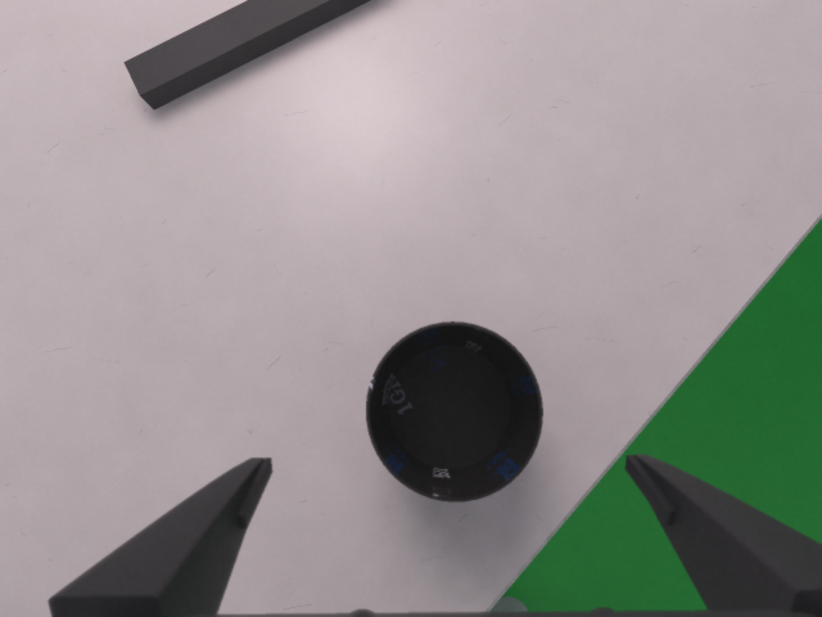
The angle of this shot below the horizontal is 80°.
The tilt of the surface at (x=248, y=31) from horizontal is 1°.
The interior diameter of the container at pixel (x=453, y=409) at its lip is 2.2 inches.
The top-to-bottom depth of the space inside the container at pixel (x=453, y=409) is 2.0 inches.
